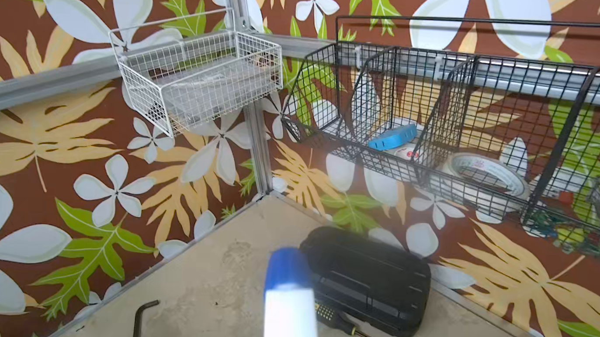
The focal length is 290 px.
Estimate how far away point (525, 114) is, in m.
0.382
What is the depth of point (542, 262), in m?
0.453
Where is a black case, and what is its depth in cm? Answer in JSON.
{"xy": [370, 278], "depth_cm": 52.7}
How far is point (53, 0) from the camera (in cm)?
44.9
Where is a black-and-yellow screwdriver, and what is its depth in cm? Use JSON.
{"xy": [333, 318], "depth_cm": 52.3}
